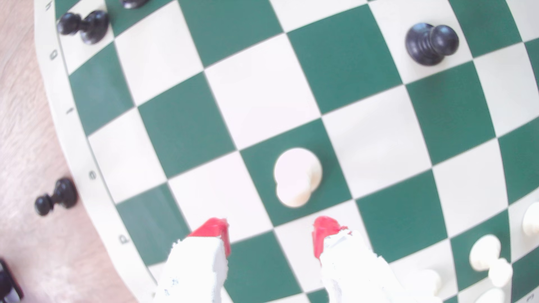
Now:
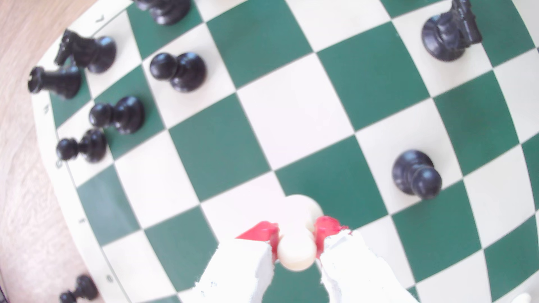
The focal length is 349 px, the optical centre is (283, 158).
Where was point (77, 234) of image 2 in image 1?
[62, 128]
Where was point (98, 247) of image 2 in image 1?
[83, 138]
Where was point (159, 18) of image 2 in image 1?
out of view
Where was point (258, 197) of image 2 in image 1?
[269, 61]
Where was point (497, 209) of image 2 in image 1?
[508, 102]
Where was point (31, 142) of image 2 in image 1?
[27, 43]
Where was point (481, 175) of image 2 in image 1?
[491, 64]
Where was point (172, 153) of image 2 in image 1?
[179, 22]
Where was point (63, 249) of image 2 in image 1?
[45, 151]
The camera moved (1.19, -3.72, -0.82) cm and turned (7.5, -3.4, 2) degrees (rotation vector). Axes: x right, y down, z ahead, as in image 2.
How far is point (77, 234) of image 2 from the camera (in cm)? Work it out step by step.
Match in image 1: (62, 128)
Lens distortion: too large to triangulate
Depth ≈ 16.7 cm
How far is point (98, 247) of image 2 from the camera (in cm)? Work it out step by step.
Match in image 1: (83, 138)
Lens distortion: too large to triangulate
Depth ≈ 16.5 cm
